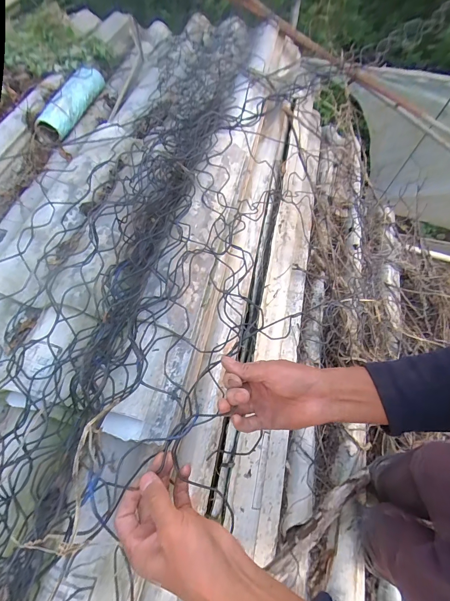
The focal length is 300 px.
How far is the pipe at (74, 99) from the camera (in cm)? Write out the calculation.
Edge pixels: (95, 68), (41, 137)
Physical size ≈ 24.7 cm
Apparent size = √((95 − 41)² + (137 − 68)²) = 88 px
Distance from the camera = focal length × physical size ÷ apparent size = 300 × 24.7 ÷ 88 = 84.2 cm
